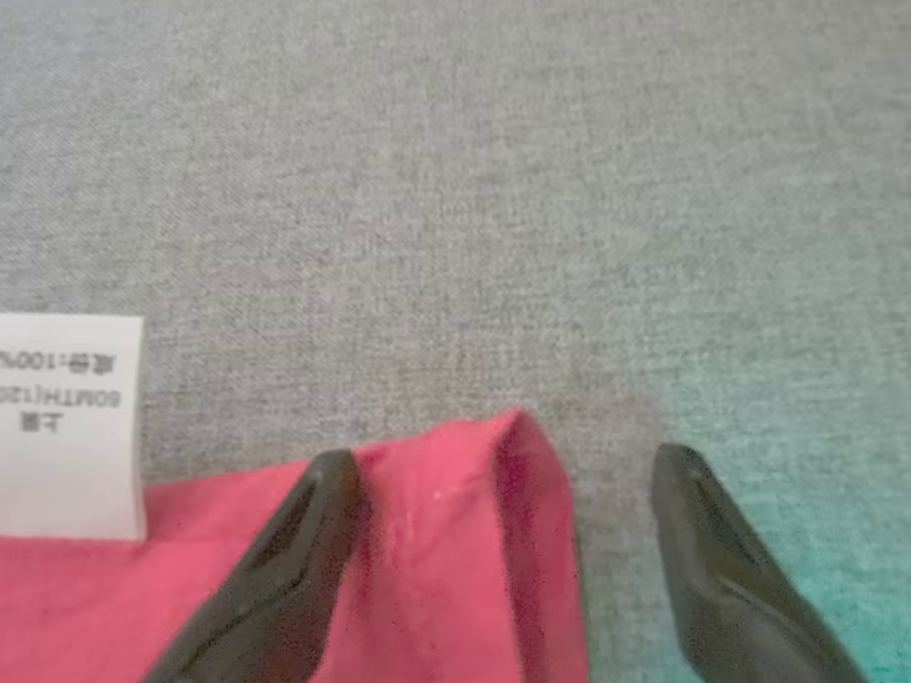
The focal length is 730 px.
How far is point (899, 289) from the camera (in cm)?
11.1
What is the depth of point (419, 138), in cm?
13.9
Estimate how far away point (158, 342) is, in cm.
12.4
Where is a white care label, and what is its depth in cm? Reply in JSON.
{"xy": [36, 365], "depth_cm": 9.7}
